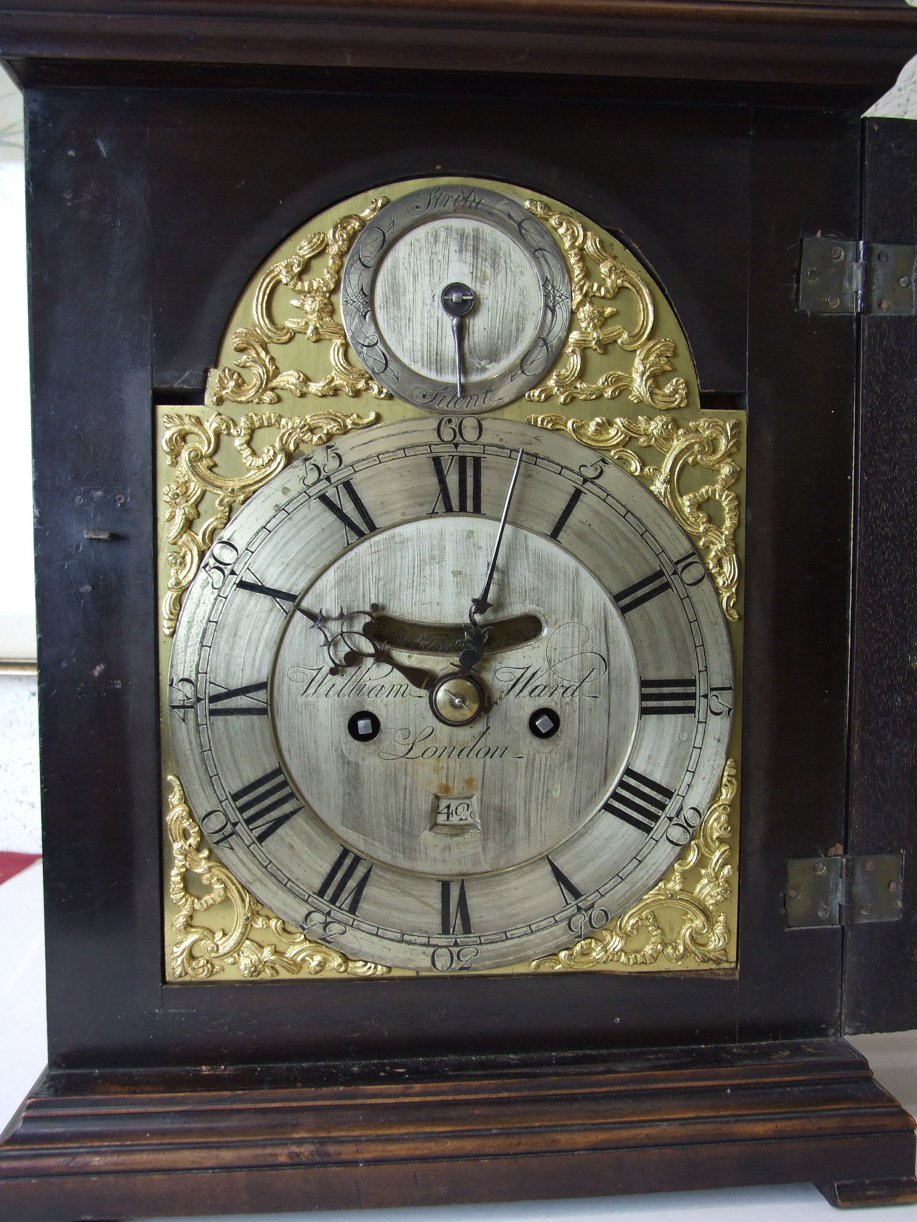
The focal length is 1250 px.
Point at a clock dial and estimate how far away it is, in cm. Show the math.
Position in the image: (450, 694)
Edges: (186, 787), (714, 601)
Size in the image = √((714 − 186)² + (787 − 601)²) = 560 px
Actual size ≈ 17.3 cm
Depth = focal length × actual size ÷ size in the image = 1250 × 17.3 ÷ 560 = 38.6 cm
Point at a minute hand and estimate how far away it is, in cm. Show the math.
Position in the image: (489, 578)
Edges: (473, 622), (521, 450)
Size in the image = √((521 − 473)² + (622 − 450)²) = 179 px
Actual size ≈ 5.4 cm
Depth = focal length × actual size ÷ size in the image = 1250 × 5.4 ÷ 179 = 37.7 cm
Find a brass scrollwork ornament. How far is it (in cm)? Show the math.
Position in the image: (248, 918)
Edges: (168, 825), (385, 974)
Size in the image = √((385 − 168)² + (974 − 825)²) = 263 px
Actual size ≈ 8.2 cm
Depth = focal length × actual size ÷ size in the image = 1250 × 8.2 ÷ 263 = 39.0 cm
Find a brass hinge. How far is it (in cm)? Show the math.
Position in the image: (842, 890)
Edges: (785, 897), (900, 884)
Size in the image = √((900 − 785)² + (897 − 884)²) = 116 px
Actual size ≈ 3.7 cm
Depth = focal length × actual size ÷ size in the image = 1250 × 3.7 ÷ 116 = 39.9 cm
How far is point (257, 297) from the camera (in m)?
0.38
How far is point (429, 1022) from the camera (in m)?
0.39
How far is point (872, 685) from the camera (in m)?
0.40
